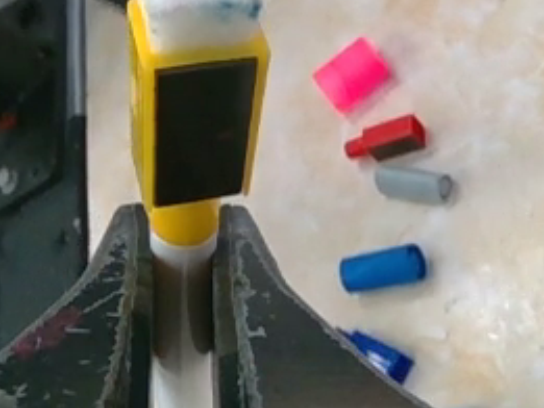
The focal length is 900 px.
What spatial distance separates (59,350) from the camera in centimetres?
8.9

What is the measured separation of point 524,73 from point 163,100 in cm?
29.8

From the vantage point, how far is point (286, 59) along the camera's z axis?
45.9 cm

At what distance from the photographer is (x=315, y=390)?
0.080 metres

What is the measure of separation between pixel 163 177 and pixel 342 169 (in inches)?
11.76

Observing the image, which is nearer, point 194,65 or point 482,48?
point 194,65

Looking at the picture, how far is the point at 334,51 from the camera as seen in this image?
0.441m

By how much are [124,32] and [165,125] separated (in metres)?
0.477

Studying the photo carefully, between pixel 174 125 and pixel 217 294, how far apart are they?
2.3 cm

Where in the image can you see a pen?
[178, 396]

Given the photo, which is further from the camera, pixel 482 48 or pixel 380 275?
pixel 482 48

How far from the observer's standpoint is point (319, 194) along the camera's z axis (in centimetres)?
40.6

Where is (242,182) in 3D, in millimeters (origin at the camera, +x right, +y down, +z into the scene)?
(-4, -3, 112)

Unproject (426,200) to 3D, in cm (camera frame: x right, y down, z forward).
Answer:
(6.1, -0.2, 36.6)

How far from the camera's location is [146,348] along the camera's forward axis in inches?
3.53

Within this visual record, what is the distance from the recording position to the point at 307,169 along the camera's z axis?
0.415m

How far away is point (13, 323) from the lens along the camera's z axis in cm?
48.1
